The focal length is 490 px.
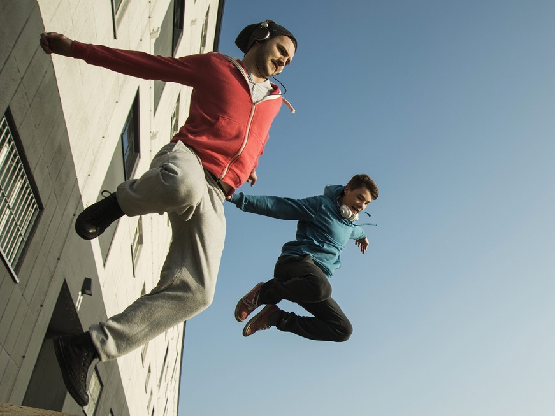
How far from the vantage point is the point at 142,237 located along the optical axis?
12331 mm

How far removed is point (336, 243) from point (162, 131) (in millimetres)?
8051

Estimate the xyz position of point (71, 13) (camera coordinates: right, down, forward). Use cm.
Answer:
(-239, -226, 573)

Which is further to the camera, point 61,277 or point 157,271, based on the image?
point 157,271

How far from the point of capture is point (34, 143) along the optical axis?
545 centimetres

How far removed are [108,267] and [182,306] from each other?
6920 millimetres

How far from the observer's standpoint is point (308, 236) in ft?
17.3

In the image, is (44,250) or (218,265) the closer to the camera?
(218,265)

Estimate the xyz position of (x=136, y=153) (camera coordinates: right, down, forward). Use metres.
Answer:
(-3.02, -1.17, 10.50)

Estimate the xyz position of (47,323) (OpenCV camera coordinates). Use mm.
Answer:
(-3181, 1604, 6836)

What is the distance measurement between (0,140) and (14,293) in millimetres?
1777

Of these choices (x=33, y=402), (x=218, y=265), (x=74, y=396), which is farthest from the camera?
(x=33, y=402)

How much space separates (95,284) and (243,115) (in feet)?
20.3

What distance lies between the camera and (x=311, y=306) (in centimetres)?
518

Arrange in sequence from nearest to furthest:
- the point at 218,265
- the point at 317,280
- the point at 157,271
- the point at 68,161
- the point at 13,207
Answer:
the point at 218,265 → the point at 317,280 → the point at 13,207 → the point at 68,161 → the point at 157,271

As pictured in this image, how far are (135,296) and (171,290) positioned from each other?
987cm

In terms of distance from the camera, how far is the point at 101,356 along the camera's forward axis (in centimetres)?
285

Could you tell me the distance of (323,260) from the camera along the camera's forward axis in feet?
17.1

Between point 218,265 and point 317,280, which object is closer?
point 218,265

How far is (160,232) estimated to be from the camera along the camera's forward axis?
1467 centimetres

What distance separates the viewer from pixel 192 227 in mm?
3250

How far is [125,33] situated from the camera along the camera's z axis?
7.87 m

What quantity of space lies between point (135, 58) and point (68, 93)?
2.93 meters
